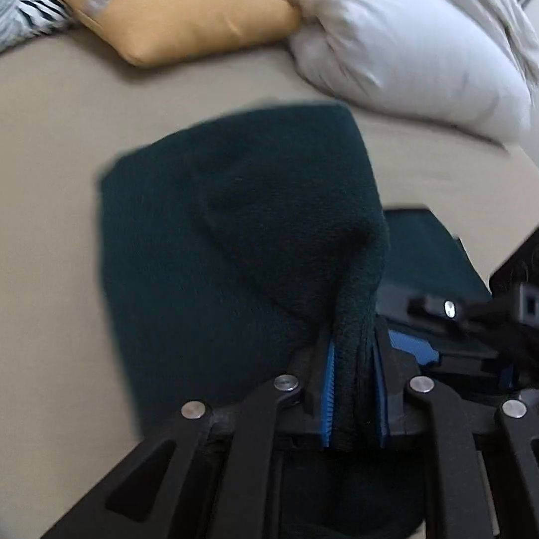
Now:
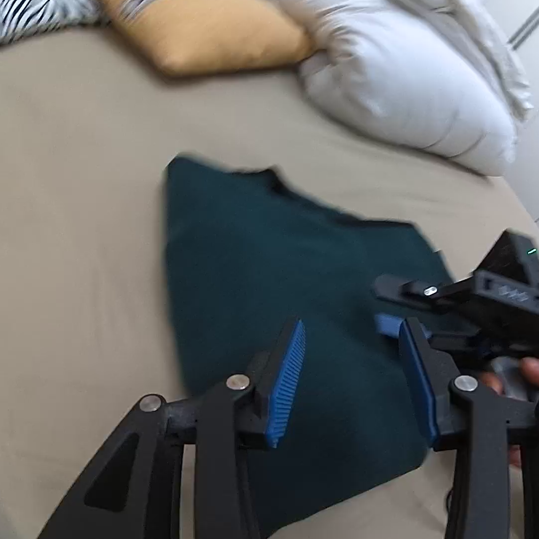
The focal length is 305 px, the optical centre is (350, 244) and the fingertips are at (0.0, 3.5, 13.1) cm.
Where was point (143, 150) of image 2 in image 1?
[97, 155]
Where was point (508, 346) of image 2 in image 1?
out of view
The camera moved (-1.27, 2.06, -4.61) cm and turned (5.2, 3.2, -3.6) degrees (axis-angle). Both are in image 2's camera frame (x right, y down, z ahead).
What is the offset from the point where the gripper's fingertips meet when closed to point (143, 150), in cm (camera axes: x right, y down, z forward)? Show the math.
Match in image 1: (97, 155)
Lens distortion: too large to triangulate
Estimated depth: about 23.6 cm
Right of the camera: about -20.1 cm
Down from the camera: about -9.1 cm
Offset = (right, down, depth) - fingertips = (-20.1, -9.1, 23.6) - (0.0, 3.5, 13.1) = (-20.1, -12.6, 10.5) cm
Between the fingers? no
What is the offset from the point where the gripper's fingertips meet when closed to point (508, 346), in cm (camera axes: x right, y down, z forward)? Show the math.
Match in image 1: out of view, so can't triangulate
Estimated depth: about 23.7 cm
Right of the camera: about 14.2 cm
Down from the camera: about 9.2 cm
Offset = (right, down, depth) - fingertips = (14.2, 9.2, 23.7) - (0.0, 3.5, 13.1) = (14.2, 5.7, 10.6) cm
Between the fingers? no
